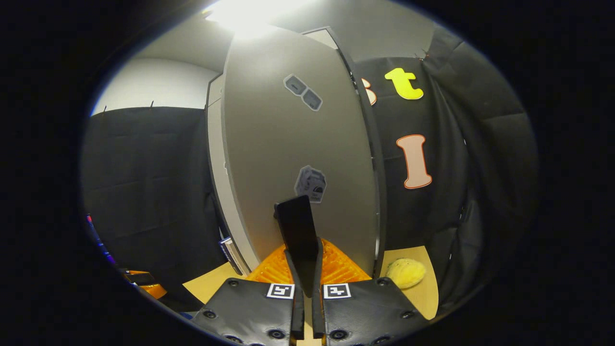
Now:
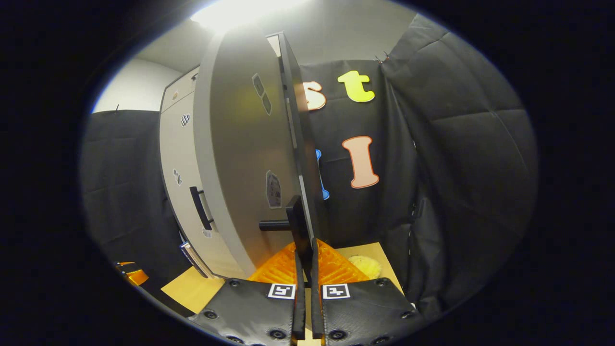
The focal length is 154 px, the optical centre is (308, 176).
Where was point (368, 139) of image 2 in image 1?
[421, 138]
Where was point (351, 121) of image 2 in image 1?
[404, 119]
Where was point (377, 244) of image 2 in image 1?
[423, 247]
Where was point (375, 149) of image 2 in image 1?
[428, 148]
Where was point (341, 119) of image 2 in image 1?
[394, 117]
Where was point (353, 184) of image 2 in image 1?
[407, 184]
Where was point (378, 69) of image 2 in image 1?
[421, 67]
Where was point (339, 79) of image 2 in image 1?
[386, 76]
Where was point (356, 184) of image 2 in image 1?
[409, 184]
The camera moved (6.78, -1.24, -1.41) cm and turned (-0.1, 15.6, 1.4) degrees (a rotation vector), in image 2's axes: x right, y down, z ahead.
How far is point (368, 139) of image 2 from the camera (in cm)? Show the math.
In image 1: (421, 138)
Lens distortion: too large to triangulate
Depth ≈ 76.5 cm
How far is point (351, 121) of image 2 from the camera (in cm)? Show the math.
In image 1: (404, 119)
Lens distortion: too large to triangulate
Depth ≈ 76.0 cm
